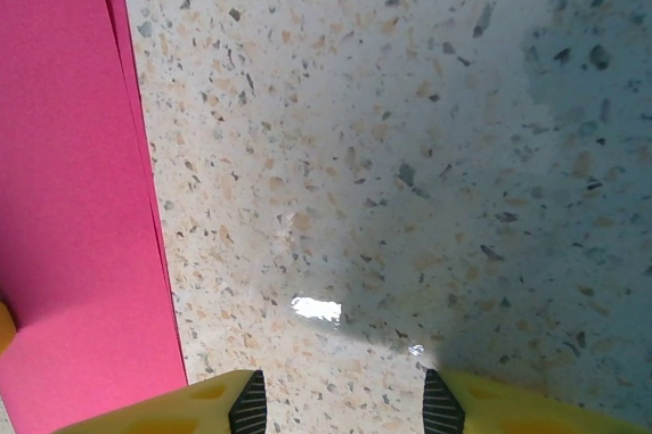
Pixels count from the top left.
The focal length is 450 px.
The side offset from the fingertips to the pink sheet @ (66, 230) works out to 3 inches to the left.
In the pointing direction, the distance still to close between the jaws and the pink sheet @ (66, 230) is 2 inches.
